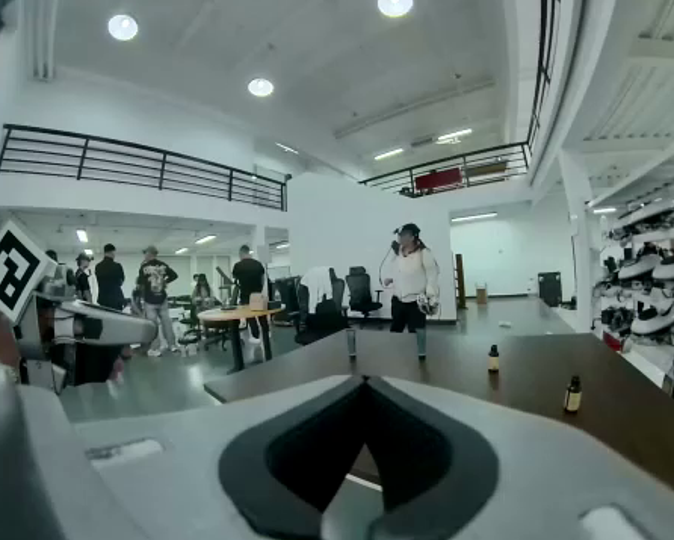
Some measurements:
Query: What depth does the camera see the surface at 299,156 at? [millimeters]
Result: Approx. 7290 mm.
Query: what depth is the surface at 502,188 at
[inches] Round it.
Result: Approx. 157 in.
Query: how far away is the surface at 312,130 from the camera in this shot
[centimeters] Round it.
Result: Approx. 663 cm.
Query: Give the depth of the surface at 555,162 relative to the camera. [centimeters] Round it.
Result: Approx. 208 cm.
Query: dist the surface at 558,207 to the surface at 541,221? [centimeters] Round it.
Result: Approx. 53 cm.
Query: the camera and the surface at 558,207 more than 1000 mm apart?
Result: Yes.
